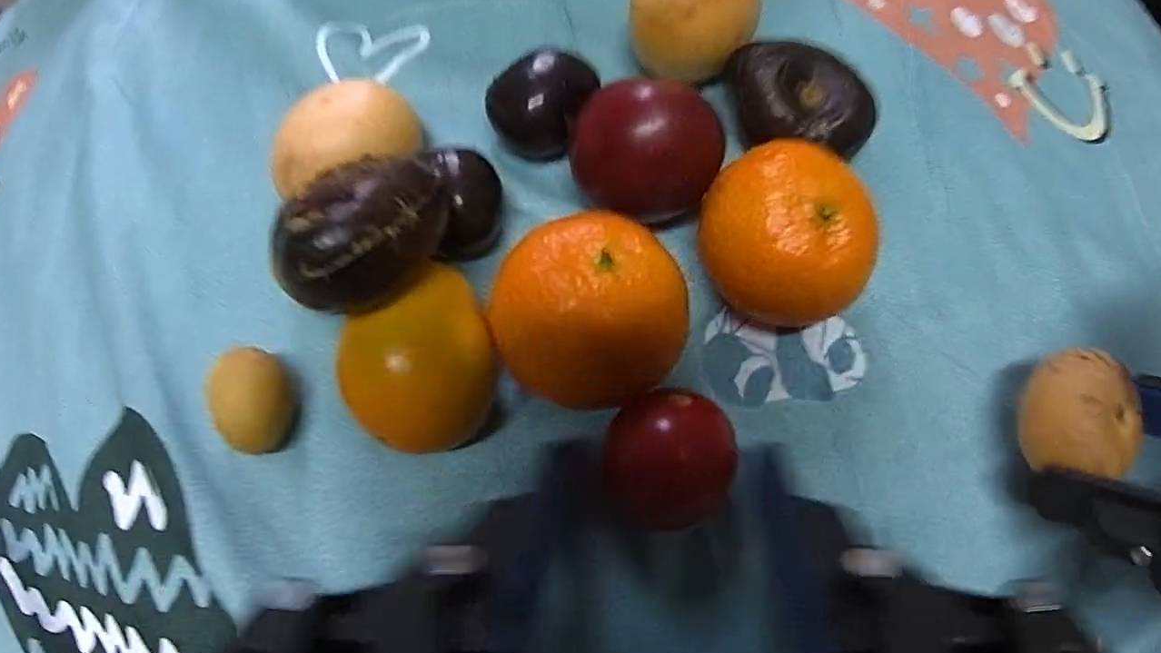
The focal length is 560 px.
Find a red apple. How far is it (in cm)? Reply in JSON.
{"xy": [671, 456], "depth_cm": 10.7}
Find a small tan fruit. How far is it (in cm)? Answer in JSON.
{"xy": [248, 386], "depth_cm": 10.7}
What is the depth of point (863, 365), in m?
0.148
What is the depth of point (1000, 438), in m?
0.145
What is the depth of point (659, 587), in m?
0.121
